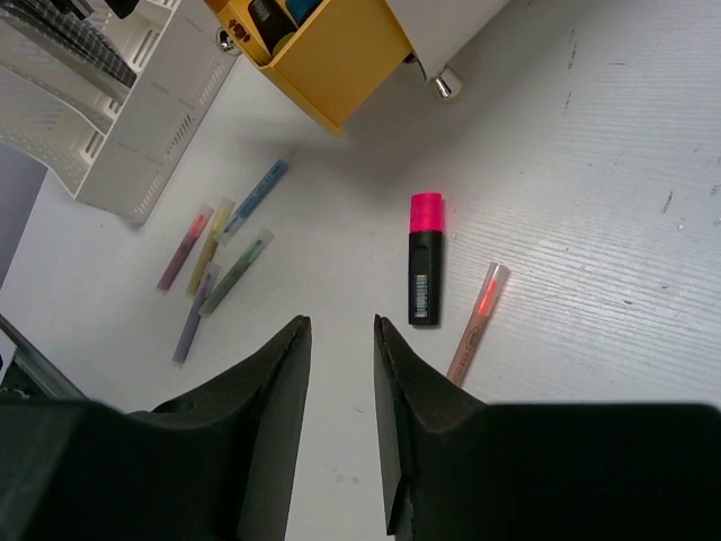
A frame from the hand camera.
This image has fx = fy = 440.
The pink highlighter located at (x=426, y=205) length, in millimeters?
104 mm
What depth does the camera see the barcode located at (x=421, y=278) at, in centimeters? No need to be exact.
34 cm
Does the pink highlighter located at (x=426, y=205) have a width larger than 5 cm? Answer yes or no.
no
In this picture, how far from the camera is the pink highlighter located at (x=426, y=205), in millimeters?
349 mm
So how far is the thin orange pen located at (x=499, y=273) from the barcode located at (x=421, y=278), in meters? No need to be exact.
0.06 m
